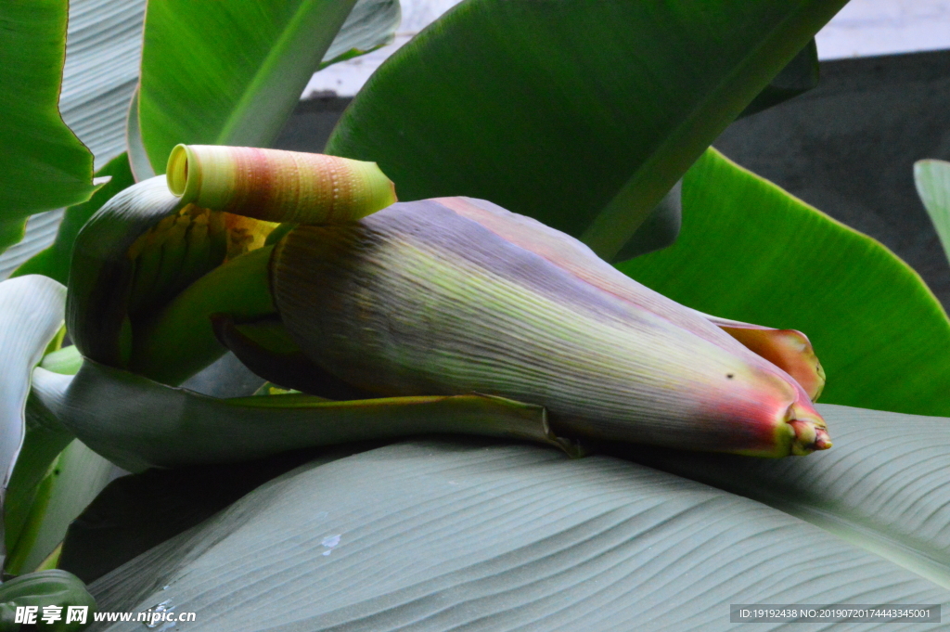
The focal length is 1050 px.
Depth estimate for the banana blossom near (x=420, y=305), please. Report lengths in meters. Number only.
0.434
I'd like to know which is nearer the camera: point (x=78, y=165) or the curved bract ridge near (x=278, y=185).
curved bract ridge near (x=278, y=185)
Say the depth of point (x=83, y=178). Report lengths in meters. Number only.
0.508
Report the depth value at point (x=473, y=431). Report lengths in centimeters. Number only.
44.5
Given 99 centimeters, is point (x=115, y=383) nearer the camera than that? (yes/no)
yes
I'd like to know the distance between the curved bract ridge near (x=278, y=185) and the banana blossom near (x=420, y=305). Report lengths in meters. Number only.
0.075
